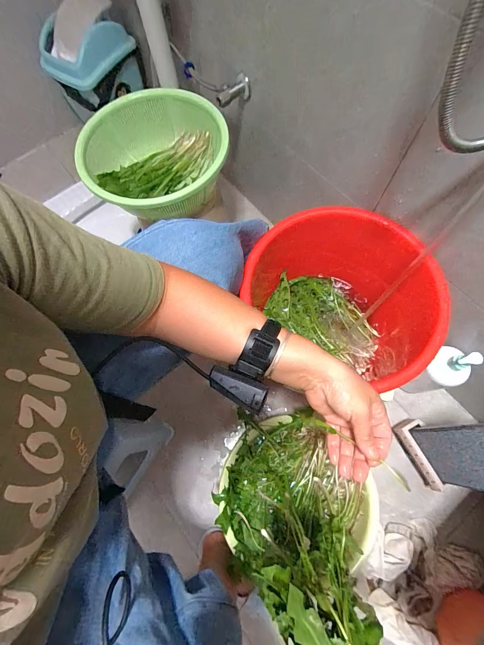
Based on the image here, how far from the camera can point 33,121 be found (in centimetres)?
106.5

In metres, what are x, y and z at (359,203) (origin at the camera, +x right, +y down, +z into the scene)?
(0.235, -0.237, 0.586)

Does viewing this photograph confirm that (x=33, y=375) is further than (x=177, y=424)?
No

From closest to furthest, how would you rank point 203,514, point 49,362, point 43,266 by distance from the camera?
point 43,266
point 49,362
point 203,514

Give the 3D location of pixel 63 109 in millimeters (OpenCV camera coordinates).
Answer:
(-642, -763, 1052)

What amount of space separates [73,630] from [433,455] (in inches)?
26.34

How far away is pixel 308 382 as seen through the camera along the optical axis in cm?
33.2

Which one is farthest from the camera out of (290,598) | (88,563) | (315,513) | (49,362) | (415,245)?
(315,513)

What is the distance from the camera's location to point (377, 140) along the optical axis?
490 millimetres

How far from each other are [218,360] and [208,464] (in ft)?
1.661

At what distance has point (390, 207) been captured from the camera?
1.765 ft

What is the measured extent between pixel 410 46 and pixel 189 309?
439 millimetres

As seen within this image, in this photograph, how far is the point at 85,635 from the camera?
0.301m

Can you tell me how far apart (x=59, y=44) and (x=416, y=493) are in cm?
154.0

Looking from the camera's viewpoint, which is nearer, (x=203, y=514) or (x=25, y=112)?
(x=203, y=514)

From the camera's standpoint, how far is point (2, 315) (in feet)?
0.619

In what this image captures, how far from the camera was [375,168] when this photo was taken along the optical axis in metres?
0.520

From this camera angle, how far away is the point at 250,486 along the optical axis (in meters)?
0.643

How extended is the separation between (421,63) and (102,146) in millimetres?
664

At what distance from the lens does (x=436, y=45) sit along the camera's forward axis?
345 mm

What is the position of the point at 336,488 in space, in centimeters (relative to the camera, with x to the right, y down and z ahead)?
(20.0, 35.0, 62.0)

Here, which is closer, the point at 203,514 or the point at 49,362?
the point at 49,362

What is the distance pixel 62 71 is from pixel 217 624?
1.371m
